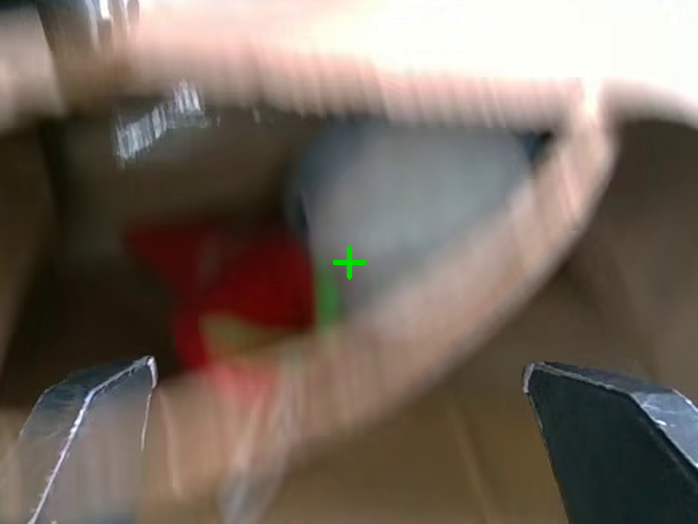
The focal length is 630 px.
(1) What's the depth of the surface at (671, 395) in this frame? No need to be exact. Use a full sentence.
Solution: Judging by eye, the surface at (671, 395) is 0.08 m from the camera.
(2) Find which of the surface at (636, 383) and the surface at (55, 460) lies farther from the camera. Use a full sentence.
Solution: Looking at the surface at (636, 383) and the surface at (55, 460), the one further back is the surface at (636, 383).
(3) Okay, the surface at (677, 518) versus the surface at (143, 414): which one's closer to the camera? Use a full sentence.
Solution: The surface at (677, 518) and the surface at (143, 414) differ in depth, and the closer of them is the surface at (677, 518).
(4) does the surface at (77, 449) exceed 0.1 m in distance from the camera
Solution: no
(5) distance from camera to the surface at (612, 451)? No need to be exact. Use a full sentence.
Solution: In this image, the depth of the surface at (612, 451) is roughly 0.08 m.
